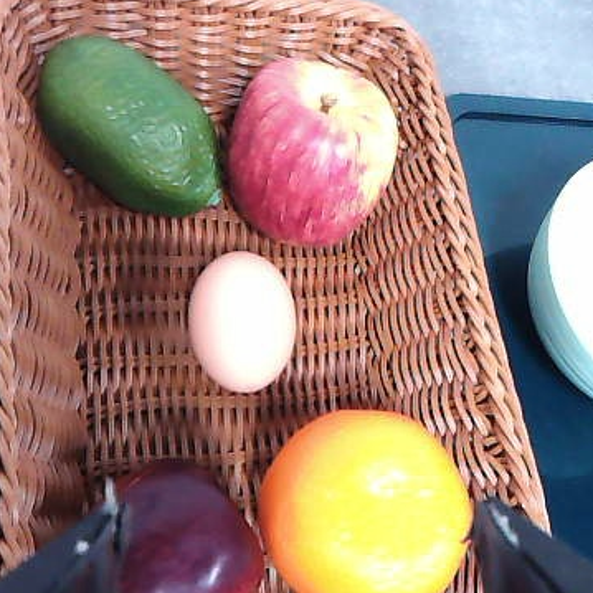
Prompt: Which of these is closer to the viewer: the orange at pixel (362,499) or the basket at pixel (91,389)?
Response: orange

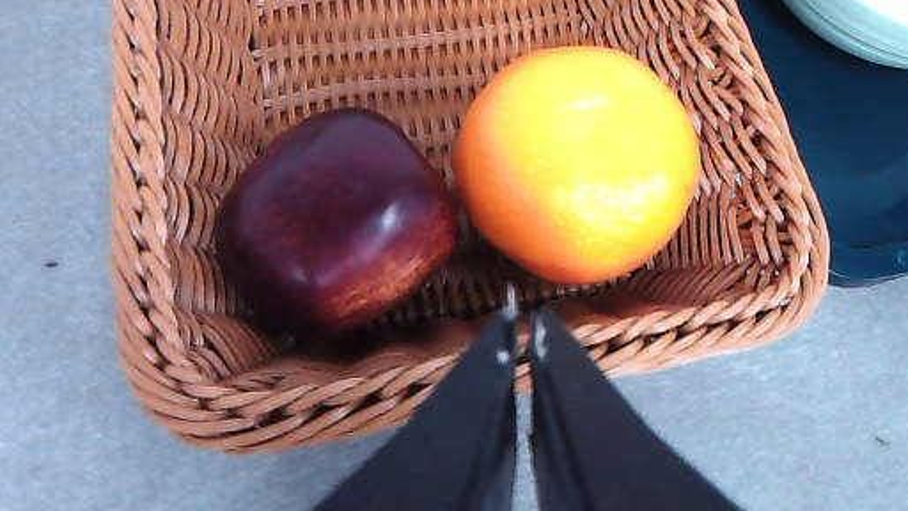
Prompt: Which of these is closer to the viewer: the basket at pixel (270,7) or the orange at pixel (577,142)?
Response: orange

